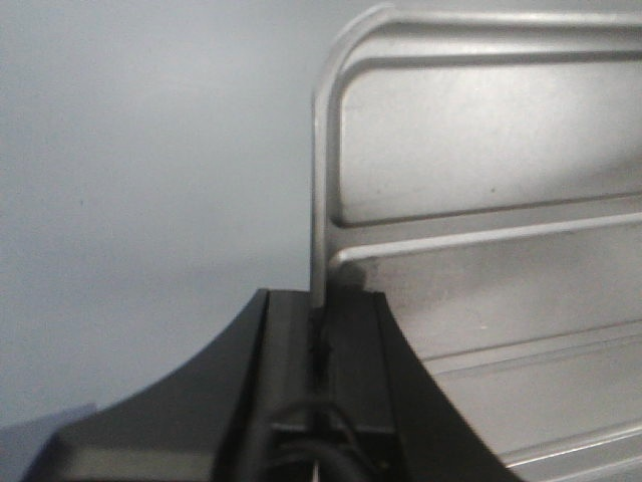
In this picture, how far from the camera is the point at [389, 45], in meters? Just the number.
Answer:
0.113
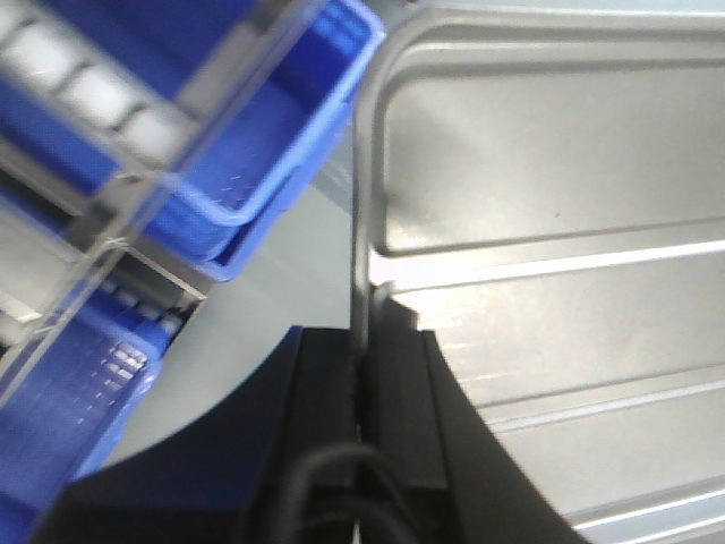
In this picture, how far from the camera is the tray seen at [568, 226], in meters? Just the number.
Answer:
0.156
